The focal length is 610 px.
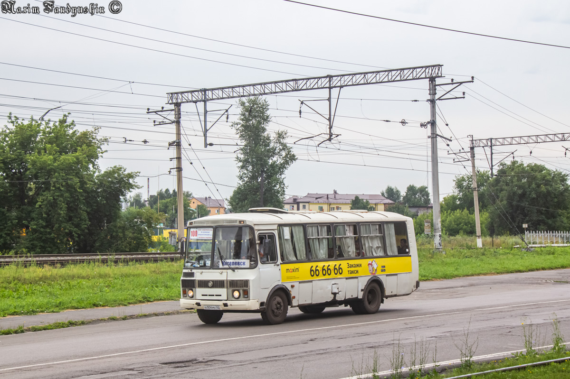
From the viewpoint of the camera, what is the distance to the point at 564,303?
1812cm

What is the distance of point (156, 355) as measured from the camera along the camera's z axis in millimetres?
10062

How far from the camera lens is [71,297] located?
1953cm

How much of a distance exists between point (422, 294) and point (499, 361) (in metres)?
14.6

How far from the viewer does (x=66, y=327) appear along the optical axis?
590 inches

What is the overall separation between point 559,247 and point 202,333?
49.9 m

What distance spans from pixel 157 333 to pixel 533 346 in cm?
755

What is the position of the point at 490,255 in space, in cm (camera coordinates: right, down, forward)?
(1470, 475, 4347)

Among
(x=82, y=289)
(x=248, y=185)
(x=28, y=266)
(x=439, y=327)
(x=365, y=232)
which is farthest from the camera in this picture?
(x=248, y=185)

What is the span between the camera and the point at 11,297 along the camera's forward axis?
19.7 meters

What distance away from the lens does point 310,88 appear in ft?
103

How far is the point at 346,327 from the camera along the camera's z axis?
13664 mm

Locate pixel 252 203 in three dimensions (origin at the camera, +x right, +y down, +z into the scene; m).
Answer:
(-3.78, 1.68, 71.81)

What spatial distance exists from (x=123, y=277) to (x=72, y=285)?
10.3 ft

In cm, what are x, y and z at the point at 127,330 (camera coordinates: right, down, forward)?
(-361, 323, 1395)

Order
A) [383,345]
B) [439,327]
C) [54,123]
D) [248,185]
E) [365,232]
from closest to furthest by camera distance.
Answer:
[383,345]
[439,327]
[365,232]
[54,123]
[248,185]

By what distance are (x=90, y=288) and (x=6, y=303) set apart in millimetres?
4354

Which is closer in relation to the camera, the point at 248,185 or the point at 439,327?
the point at 439,327

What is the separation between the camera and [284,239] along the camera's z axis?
15039 mm

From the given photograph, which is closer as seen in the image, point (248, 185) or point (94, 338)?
point (94, 338)

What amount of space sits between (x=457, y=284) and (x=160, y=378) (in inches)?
848

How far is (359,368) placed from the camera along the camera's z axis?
341 inches
